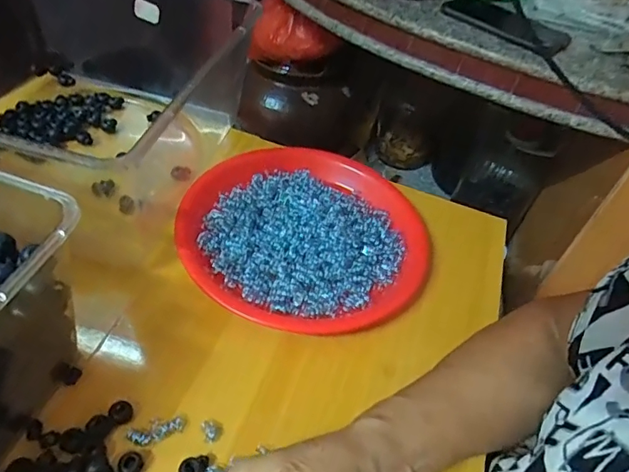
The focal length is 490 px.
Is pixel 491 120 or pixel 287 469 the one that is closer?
pixel 287 469

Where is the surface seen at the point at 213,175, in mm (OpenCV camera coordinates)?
(-101, -60, 481)

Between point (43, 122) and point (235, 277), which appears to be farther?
point (43, 122)

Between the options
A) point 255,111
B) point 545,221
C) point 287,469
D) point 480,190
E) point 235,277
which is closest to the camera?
point 287,469

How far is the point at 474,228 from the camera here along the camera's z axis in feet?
1.899

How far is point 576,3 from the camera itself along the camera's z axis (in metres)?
0.714

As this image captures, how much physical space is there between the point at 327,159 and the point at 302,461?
1.124 feet

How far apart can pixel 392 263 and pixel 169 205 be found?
0.738 ft

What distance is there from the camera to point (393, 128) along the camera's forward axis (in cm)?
134.0

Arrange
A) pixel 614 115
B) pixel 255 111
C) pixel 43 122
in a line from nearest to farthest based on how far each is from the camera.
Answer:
pixel 43 122
pixel 614 115
pixel 255 111

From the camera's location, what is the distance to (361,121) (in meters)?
1.213

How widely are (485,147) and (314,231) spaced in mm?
978

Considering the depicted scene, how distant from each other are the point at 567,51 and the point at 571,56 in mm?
10

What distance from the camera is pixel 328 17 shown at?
741mm

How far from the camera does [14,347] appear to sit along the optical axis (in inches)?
13.63

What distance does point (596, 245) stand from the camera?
2.387 ft

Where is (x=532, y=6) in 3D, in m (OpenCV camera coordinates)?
(0.319, -0.337, 0.724)

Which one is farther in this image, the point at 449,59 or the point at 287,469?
the point at 449,59

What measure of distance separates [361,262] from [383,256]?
24 millimetres

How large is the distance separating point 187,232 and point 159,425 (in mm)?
166

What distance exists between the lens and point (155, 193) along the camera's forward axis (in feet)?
1.546

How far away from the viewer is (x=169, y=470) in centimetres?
32.0

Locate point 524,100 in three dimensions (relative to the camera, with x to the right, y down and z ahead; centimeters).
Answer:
(27.9, -18.0, 65.5)
